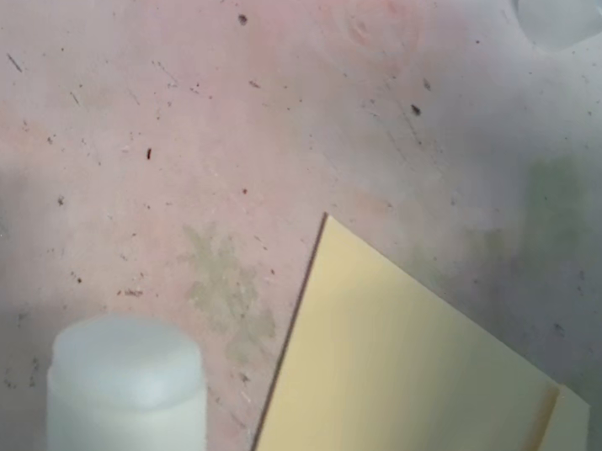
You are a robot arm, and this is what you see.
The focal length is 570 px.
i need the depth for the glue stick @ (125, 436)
7 cm
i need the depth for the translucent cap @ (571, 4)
25 cm
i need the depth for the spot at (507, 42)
25 cm
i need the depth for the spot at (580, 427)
23 cm
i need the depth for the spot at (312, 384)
16 cm
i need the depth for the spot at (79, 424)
7 cm
